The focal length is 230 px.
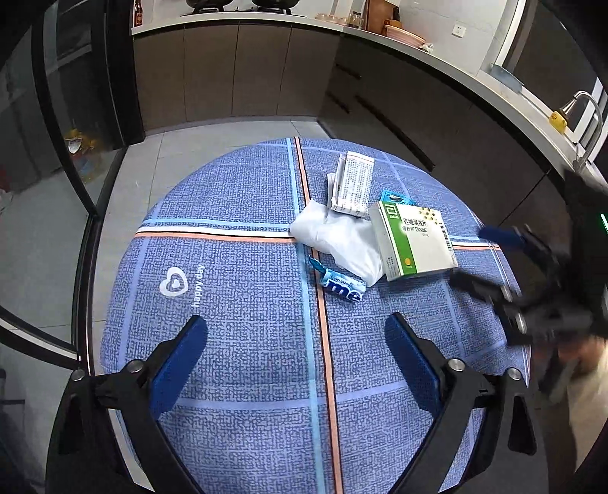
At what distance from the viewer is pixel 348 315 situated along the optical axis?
197mm

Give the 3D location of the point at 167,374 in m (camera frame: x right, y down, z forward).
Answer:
(-0.048, 0.044, 0.067)

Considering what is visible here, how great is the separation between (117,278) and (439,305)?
1.082ft

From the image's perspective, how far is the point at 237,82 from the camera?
1.108 meters

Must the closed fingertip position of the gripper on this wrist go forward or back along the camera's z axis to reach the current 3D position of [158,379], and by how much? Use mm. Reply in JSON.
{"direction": "back", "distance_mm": 69}

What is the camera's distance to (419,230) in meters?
0.221

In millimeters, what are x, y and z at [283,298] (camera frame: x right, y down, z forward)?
(-12, 36, 195)

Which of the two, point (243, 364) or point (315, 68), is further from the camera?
point (315, 68)

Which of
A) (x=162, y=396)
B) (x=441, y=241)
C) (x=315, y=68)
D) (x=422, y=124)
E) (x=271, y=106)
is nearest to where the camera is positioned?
(x=162, y=396)

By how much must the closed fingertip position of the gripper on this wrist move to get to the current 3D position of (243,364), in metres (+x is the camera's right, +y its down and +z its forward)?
(-0.041, 0.048, 0.028)

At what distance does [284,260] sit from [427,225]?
161 millimetres

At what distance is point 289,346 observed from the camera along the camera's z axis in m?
0.175

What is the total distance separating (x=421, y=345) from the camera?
0.259ft

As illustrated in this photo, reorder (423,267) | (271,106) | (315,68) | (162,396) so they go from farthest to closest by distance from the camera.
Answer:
(271,106)
(315,68)
(423,267)
(162,396)

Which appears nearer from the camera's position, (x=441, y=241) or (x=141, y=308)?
(x=141, y=308)

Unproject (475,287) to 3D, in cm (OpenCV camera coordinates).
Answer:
(12.3, 2.2, 12.6)

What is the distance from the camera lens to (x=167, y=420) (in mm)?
121

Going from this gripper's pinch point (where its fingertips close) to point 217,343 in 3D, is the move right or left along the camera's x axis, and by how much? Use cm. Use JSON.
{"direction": "left", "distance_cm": 6.2}

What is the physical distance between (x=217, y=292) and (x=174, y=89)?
57.68 inches

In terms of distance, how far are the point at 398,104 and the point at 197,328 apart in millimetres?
1109

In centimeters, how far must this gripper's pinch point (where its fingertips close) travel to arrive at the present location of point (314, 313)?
6.5

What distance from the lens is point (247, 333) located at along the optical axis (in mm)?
174

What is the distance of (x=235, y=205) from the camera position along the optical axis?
240mm

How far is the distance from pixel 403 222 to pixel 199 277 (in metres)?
0.199

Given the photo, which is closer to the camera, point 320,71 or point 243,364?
point 243,364

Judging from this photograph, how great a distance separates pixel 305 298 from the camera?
0.652ft

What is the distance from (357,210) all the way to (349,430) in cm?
21.3
